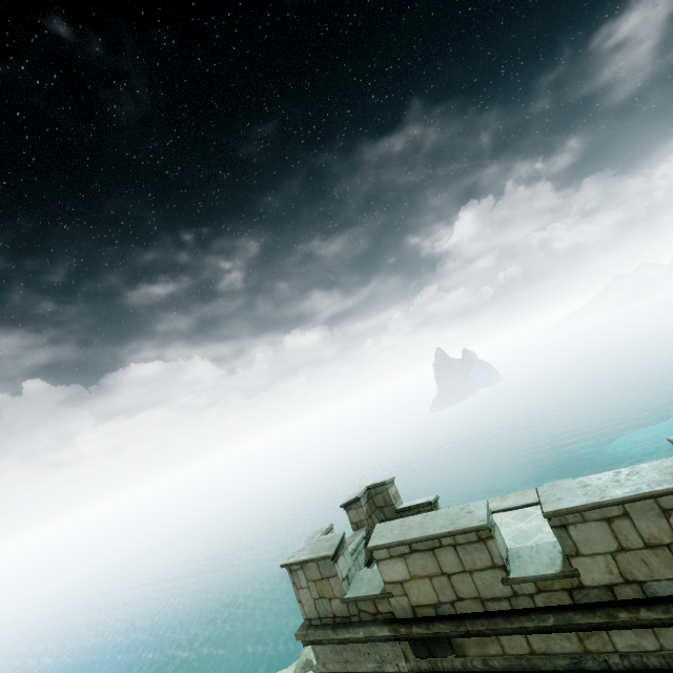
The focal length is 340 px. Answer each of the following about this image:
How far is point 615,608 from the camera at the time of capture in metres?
4.36

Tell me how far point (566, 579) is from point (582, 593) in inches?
8.7

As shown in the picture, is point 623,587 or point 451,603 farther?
point 451,603

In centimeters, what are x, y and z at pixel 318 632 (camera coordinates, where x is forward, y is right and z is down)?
(645, -35, 568)

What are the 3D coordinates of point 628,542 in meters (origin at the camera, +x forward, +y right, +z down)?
(4.39, 3.81, 2.68)

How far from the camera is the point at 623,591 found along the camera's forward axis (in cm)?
443

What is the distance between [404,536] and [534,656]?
90.1 inches

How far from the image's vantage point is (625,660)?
4402mm

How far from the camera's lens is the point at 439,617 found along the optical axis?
5473 mm

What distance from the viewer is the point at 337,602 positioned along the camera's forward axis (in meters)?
6.44

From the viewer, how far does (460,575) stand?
5367 mm

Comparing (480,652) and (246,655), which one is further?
(246,655)

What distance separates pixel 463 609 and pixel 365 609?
5.98 feet

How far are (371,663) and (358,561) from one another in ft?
6.59

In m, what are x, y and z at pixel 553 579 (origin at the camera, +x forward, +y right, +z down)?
(4.75, 3.07, 3.44)

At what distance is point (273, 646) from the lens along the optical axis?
55.3m

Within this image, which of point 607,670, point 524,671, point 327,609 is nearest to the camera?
point 607,670

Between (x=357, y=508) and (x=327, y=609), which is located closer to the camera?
(x=327, y=609)

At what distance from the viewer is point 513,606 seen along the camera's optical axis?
5.02m

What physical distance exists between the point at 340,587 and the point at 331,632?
79cm

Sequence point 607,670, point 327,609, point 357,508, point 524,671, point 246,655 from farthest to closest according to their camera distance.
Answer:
point 246,655
point 357,508
point 327,609
point 524,671
point 607,670

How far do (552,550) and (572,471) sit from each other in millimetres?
79233

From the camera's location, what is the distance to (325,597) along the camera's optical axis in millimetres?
6574
